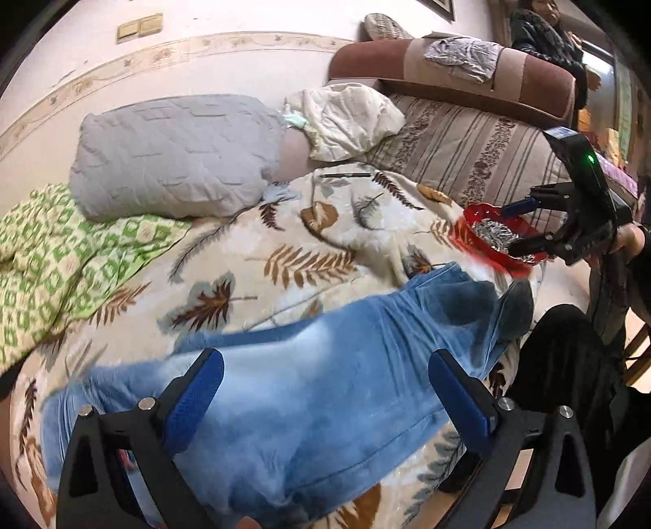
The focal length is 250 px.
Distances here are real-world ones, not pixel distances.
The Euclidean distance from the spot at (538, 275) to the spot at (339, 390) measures 478 millimeters.
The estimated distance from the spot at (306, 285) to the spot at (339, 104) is 691 millimeters.
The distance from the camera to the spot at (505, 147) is 459 millimeters.
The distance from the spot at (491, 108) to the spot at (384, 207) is 502 millimeters.
